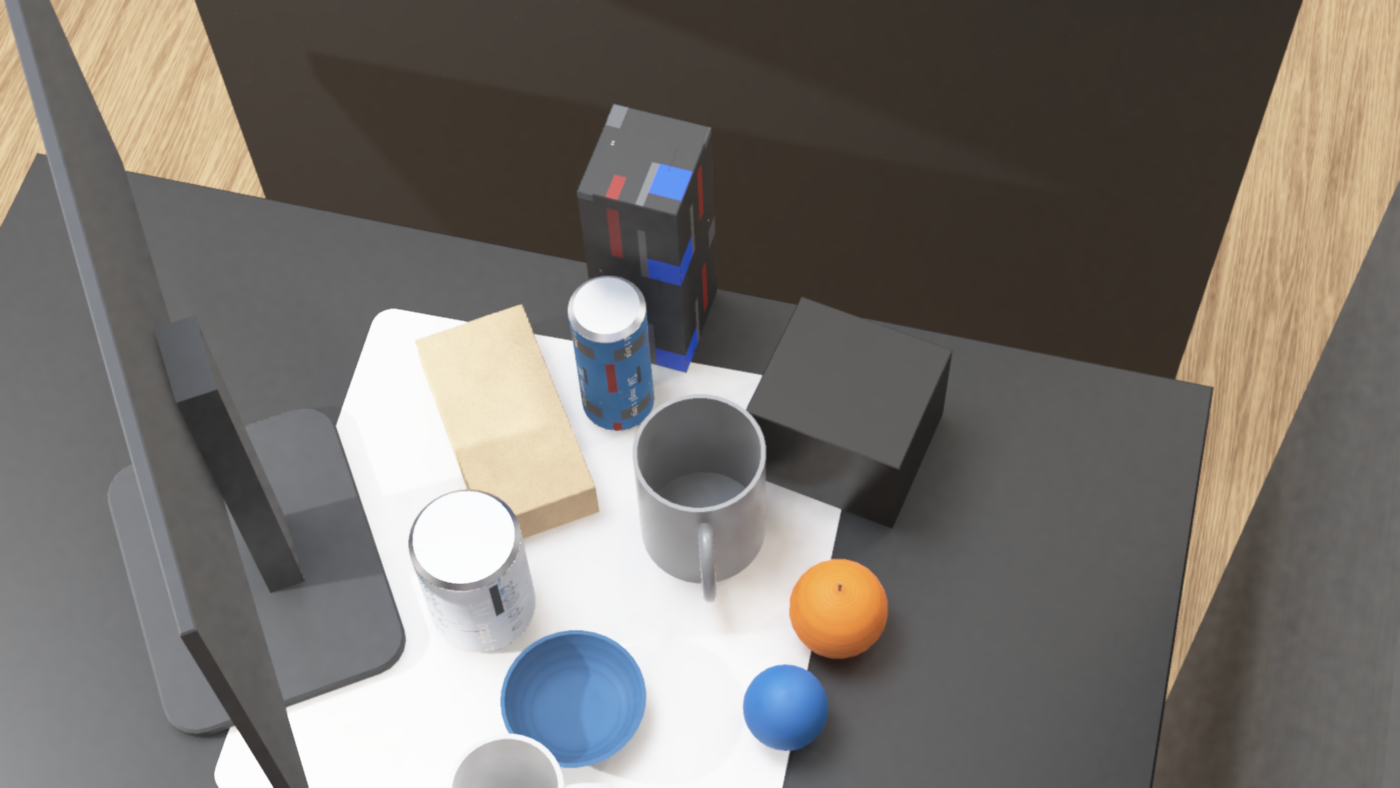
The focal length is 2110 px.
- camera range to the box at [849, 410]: 4.7 ft.
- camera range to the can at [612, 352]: 4.7 ft.
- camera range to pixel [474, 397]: 4.9 ft.
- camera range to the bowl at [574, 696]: 4.7 ft.
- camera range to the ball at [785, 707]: 4.5 ft.
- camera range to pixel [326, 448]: 5.0 ft.
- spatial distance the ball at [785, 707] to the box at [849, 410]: 0.7 ft.
